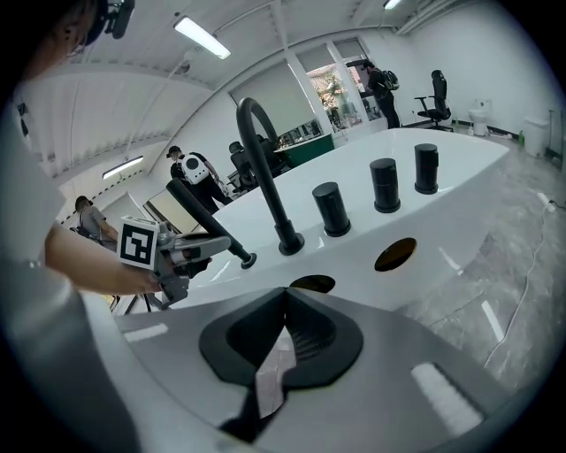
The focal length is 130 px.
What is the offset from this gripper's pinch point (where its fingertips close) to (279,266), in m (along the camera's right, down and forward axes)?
(-0.007, 0.025, 0.131)

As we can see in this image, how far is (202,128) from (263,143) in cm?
203.3

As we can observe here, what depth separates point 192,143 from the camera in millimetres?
2943

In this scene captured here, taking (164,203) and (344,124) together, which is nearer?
(344,124)

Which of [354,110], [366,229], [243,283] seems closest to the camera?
[366,229]

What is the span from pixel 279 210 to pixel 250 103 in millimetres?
181

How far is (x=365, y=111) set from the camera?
7.365 feet

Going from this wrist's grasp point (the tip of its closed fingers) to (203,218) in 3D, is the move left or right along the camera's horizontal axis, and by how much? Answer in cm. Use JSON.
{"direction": "left", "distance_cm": 13.7}

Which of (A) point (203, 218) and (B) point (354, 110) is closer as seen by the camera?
(A) point (203, 218)

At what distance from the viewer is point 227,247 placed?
0.783 feet

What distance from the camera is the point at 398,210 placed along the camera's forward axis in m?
0.196

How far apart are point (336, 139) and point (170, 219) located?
18.150 feet

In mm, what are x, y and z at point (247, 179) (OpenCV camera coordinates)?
(-749, -863, 2413)

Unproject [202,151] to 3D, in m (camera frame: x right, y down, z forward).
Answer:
(-2.359, -2.032, 3.091)

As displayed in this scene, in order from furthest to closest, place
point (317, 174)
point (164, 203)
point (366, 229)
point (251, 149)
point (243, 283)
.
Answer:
1. point (164, 203)
2. point (317, 174)
3. point (243, 283)
4. point (366, 229)
5. point (251, 149)

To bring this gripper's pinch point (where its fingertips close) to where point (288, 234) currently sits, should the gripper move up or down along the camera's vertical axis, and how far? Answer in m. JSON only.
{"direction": "up", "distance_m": 0.036}

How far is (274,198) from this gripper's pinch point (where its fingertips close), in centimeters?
13.7

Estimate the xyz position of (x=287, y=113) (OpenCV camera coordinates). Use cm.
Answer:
(3.3, -263.5, 263.6)

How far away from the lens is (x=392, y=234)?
192 millimetres

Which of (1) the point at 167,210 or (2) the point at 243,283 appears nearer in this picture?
(2) the point at 243,283

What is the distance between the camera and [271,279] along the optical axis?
240mm

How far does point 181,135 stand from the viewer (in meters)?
2.782

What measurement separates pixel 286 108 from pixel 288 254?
362.6 centimetres

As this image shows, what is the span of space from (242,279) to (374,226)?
0.270 meters

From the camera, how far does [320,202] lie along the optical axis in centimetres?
19.1

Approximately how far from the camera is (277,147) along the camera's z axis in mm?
3166

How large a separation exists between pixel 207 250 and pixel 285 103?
12.045ft
